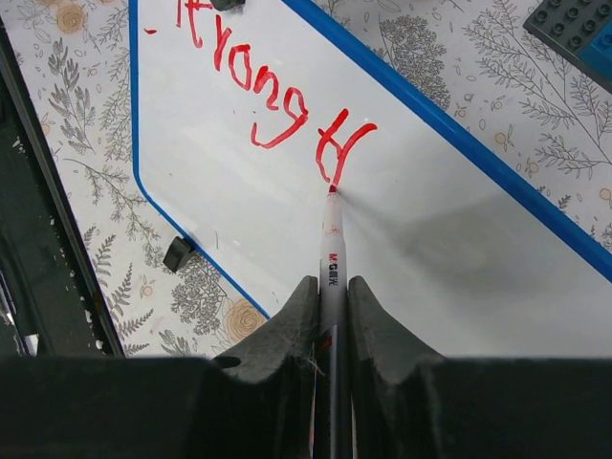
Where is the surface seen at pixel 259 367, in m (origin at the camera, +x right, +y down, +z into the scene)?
(-0.008, 0.024, 0.071)

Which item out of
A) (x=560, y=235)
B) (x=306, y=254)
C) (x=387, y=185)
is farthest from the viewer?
(x=306, y=254)

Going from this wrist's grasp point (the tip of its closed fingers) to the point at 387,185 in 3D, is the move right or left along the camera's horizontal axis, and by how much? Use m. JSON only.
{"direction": "right", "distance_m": 0.023}

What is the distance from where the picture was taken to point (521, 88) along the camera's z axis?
312 mm

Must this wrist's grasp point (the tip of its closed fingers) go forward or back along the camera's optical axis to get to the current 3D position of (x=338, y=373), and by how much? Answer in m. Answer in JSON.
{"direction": "back", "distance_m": 0.041}

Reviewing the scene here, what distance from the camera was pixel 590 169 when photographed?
11.69 inches

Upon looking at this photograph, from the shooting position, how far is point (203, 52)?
0.199 metres

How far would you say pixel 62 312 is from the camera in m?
0.360

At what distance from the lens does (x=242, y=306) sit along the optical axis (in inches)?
13.16

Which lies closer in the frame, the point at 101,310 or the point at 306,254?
the point at 306,254

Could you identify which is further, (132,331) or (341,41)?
(132,331)

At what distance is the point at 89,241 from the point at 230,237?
0.519 ft

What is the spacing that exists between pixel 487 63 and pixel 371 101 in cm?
22.1

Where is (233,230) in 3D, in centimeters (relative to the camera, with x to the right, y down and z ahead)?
(-4.6, 0.1, 27.1)

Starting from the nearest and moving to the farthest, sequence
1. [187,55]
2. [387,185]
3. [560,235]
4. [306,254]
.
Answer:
[560,235], [387,185], [187,55], [306,254]

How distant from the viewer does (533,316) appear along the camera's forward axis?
15.4cm

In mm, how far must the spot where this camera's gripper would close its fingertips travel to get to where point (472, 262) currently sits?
58

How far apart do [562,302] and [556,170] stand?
0.654ft

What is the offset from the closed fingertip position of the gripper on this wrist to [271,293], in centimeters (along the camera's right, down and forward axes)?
(-3.3, 2.3, 13.3)

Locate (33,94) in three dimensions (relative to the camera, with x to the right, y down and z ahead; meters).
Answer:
(-0.242, -0.121, 0.386)

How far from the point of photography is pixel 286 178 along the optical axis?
8.22 inches

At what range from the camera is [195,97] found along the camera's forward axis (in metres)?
0.221

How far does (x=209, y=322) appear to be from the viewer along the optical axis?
0.338 m

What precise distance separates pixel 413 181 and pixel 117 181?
29.0 centimetres

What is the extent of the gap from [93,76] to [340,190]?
30.2cm

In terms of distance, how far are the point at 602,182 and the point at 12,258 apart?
487 millimetres

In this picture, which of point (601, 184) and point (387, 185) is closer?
point (387, 185)
